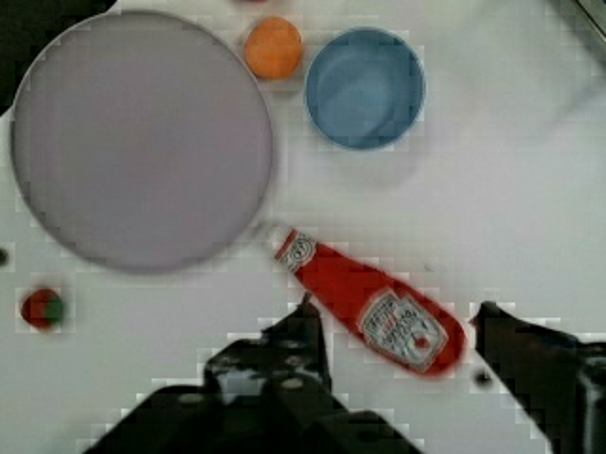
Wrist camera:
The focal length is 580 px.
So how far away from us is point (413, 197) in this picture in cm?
57.7 centimetres
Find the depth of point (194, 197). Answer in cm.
56.0 centimetres
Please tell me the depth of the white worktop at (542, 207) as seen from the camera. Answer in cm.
58.3 centimetres
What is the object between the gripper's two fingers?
It is a red ketchup bottle with a pale label.
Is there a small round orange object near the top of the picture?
Yes, there is a small round orange object near the top.
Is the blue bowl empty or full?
The blue bowl looks empty.
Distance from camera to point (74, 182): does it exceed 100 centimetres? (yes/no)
No
